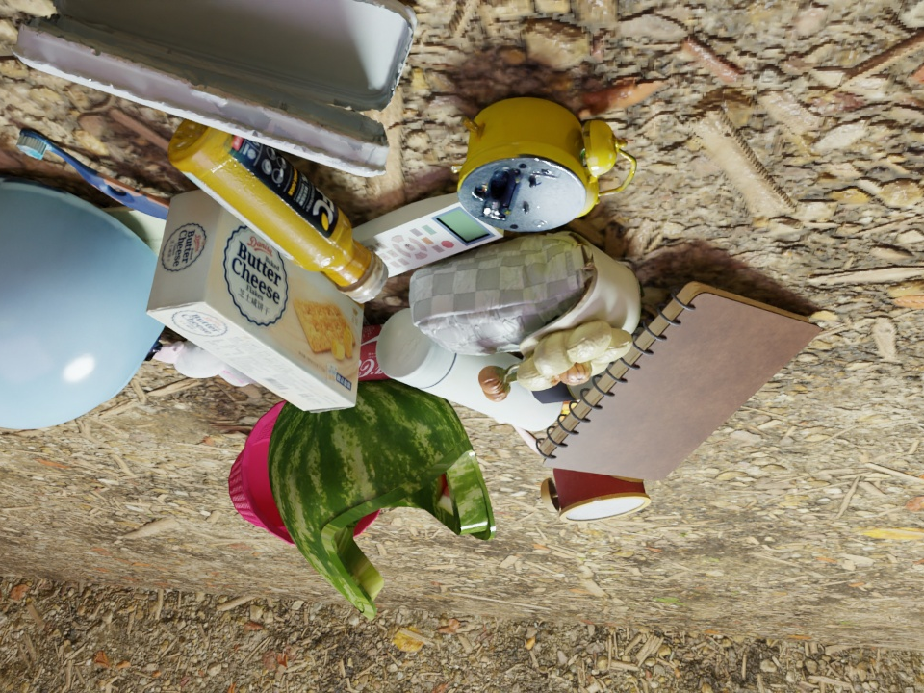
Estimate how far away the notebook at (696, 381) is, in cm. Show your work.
Opposite edges: (544, 463), (819, 329)
True span across the view ≈ 27.2 cm
Span in the image = √((819 − 544)² + (463 − 329)²) = 306 px
Focal length ≈ 880 px
Distance from the camera = focal length × true span ÷ span in the image = 880 × 27.2 ÷ 306 = 78.2 cm
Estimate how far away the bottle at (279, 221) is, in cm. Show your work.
Opposite edges: (179, 124), (384, 287)
True span across the view ≈ 18.8 cm
Span in the image = √((384 − 179)² + (287 − 124)²) = 262 px
Distance from the camera = focal length × true span ÷ span in the image = 880 × 18.8 ÷ 262 = 63.1 cm
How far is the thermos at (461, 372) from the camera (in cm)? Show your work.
Opposite edges: (379, 335), (559, 416)
True span across the view ≈ 19.0 cm
Span in the image = √((559 − 379)² + (416 − 335)²) = 197 px
Distance from the camera = focal length × true span ÷ span in the image = 880 × 19.0 ÷ 197 = 84.9 cm
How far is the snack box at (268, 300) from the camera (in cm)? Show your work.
Opposite edges: (161, 241), (358, 379)
True span across the view ≈ 19.7 cm
Span in the image = √((358 − 161)² + (379 − 241)²) = 241 px
Distance from the camera = focal length × true span ÷ span in the image = 880 × 19.7 ÷ 241 = 71.9 cm
